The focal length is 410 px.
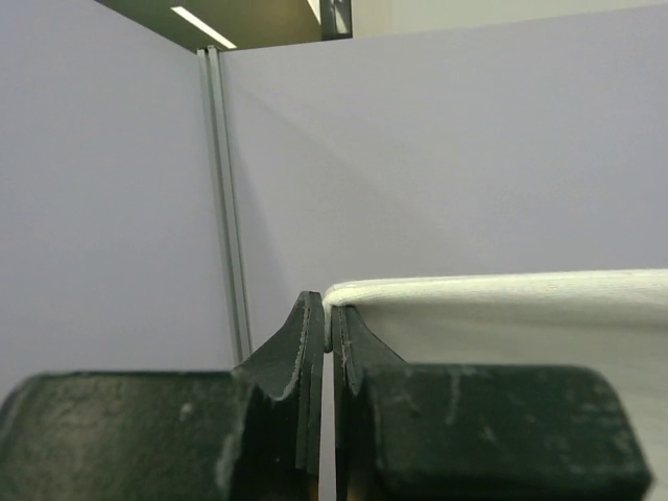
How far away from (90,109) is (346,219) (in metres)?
0.388

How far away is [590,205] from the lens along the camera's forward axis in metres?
0.618

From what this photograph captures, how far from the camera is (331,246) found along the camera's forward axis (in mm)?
702

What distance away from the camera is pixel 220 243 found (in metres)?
0.707

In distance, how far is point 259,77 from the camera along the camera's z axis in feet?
2.164

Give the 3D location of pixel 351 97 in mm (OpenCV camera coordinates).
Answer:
(25, -244, 642)

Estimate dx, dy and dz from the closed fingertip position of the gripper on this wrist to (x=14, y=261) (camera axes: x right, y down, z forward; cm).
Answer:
(-29.2, -1.0, 22.3)

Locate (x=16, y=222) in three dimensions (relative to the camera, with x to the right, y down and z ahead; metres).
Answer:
(-0.296, -0.028, 0.375)

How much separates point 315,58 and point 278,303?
41.4 centimetres

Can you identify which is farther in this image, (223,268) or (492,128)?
(223,268)

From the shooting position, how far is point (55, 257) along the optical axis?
16.25 inches

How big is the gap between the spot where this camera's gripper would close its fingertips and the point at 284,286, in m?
0.591

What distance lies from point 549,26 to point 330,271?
0.492 metres

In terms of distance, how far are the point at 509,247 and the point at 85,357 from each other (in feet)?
1.973

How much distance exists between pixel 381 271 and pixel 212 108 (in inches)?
15.28

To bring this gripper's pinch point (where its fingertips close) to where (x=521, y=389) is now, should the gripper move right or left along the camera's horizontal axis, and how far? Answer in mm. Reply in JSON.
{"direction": "right", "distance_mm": 19}

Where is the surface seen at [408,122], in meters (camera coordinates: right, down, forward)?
(0.114, -0.202, 0.635)

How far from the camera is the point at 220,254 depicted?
711 millimetres

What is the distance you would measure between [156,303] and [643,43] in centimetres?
76.0

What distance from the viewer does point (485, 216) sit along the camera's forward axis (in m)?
0.646

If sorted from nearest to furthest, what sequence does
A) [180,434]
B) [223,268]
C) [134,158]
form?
1. [180,434]
2. [134,158]
3. [223,268]

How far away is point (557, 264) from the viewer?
0.645 meters

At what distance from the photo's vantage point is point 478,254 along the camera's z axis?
66.2cm

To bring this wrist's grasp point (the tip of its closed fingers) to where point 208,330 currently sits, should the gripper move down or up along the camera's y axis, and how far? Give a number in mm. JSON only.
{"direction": "down", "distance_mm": 108}

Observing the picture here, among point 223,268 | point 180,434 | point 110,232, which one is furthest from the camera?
point 223,268

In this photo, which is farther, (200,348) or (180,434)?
(200,348)

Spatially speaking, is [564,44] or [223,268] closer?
[564,44]
